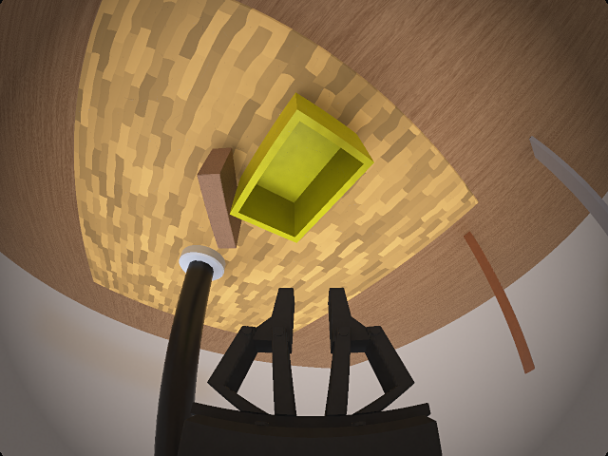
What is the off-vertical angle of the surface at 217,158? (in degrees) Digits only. 0
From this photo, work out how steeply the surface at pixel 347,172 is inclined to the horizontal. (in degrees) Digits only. 90
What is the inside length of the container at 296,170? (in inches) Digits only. 5
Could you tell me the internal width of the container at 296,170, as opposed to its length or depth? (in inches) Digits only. 3
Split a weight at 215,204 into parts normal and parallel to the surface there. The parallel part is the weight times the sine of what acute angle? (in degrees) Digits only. 0
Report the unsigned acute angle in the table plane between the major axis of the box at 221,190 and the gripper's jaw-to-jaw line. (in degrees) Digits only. 86
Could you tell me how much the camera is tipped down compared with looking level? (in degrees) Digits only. 45
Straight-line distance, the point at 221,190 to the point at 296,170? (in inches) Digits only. 4
